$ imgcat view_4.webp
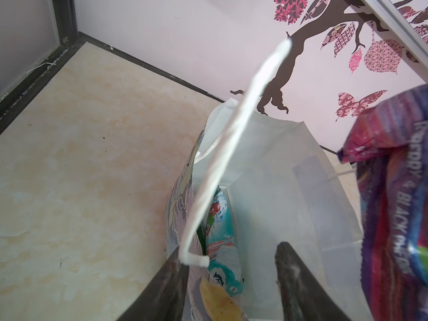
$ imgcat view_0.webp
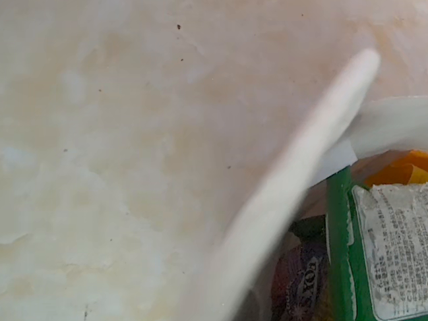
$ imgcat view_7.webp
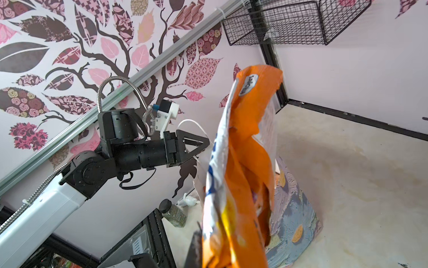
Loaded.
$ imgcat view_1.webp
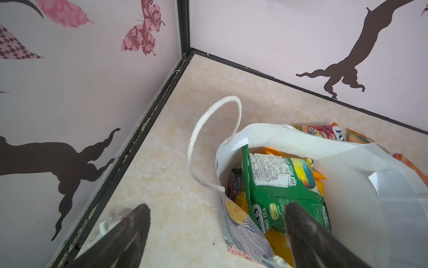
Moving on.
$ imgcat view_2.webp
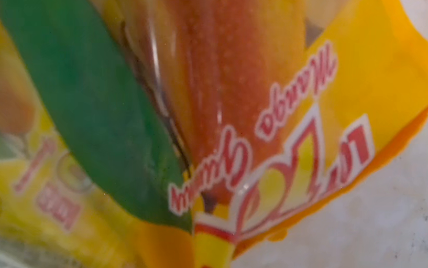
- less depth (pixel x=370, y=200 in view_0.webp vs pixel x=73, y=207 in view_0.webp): pixel x=370, y=200 in view_0.webp
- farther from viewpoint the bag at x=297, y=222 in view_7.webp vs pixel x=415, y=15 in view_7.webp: pixel x=415, y=15 in view_7.webp
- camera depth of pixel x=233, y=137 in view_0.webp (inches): 15.3
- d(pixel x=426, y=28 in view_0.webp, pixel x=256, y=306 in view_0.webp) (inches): 16.4
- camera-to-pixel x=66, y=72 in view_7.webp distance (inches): 20.5
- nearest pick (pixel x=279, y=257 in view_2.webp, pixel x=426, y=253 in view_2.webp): pixel x=279, y=257 in view_2.webp
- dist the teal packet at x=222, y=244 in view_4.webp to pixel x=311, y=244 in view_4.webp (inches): 5.7
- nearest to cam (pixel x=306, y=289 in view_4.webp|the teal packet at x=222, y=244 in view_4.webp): pixel x=306, y=289 in view_4.webp
